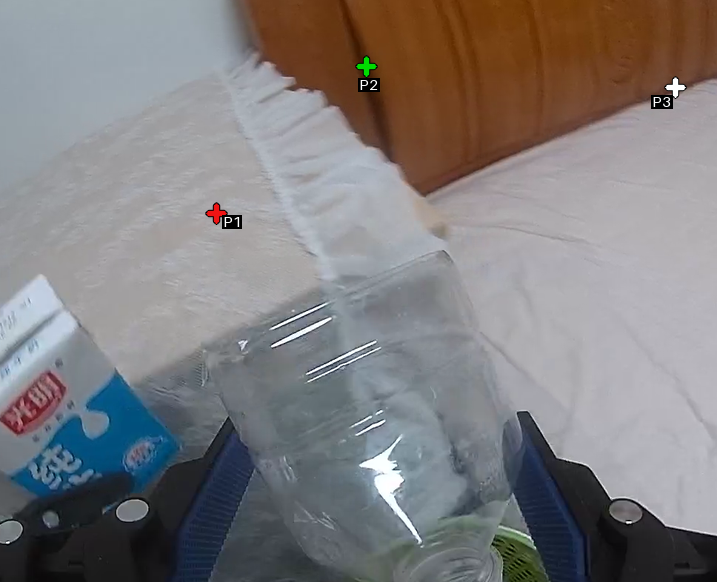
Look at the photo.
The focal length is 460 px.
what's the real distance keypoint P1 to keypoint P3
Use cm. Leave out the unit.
124.4
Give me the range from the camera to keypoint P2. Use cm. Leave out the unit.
65.0
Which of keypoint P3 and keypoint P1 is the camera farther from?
keypoint P3
